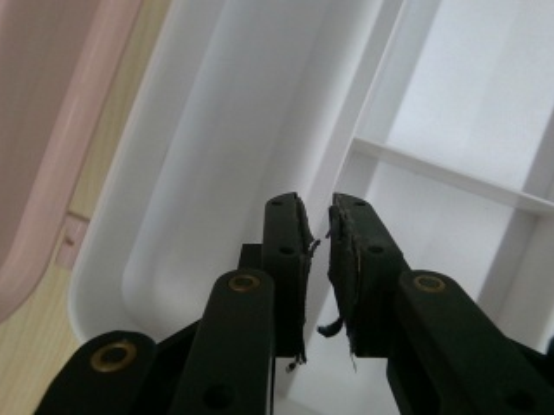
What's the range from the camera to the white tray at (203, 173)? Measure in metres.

0.164

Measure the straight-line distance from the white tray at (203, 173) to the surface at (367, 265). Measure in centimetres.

10.4

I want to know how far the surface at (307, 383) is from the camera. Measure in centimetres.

15.1

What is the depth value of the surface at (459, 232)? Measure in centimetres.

14.2

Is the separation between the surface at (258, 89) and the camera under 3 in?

No

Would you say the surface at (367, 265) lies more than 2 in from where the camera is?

Yes

